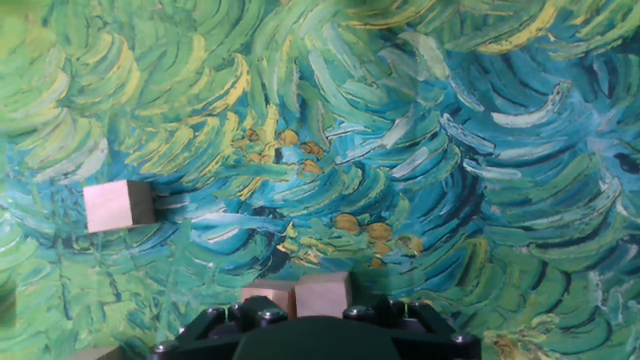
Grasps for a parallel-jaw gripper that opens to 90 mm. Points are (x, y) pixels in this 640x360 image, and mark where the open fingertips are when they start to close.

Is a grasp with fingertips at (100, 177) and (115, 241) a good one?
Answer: Yes

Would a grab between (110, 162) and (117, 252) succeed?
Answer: Yes

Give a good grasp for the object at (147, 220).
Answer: [[74, 182], [184, 217]]

